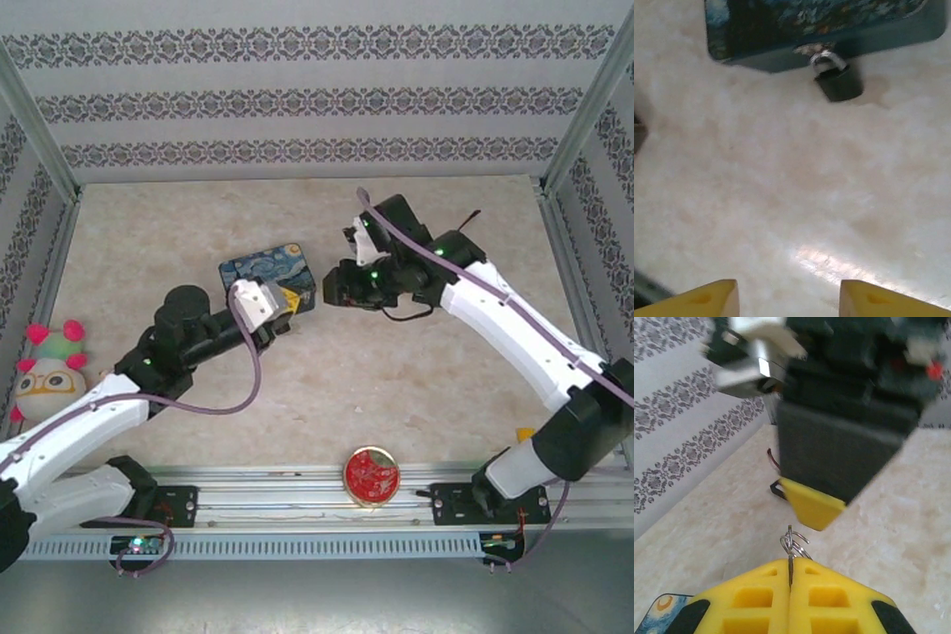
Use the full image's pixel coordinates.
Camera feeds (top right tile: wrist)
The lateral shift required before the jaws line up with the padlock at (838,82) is 42 mm to the right.
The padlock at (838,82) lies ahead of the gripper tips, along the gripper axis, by 223 mm.
